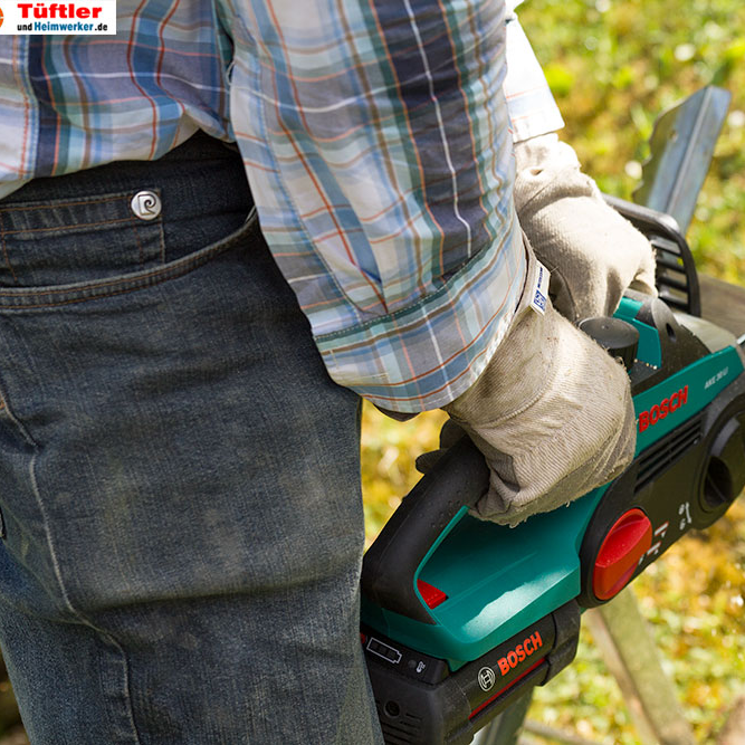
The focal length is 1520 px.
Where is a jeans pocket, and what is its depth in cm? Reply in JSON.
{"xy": [116, 280], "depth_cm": 71.4}
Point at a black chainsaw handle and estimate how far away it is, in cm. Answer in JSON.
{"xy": [422, 528], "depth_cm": 84.2}
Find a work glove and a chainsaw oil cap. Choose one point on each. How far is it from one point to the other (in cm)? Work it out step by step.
Work glove: at (545, 418), depth ≈ 81.8 cm
Chainsaw oil cap: at (621, 553), depth ≈ 93.1 cm
Gap across the image ≈ 9.8 cm
Depth gap = 93.1 - 81.8 = 11.3 cm
Distance = √(gap across the image² + depth gap²) = √(9.8² + 11.3²) = 15.0 cm
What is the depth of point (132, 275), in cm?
71.7
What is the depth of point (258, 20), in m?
0.668
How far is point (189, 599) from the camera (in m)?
0.745
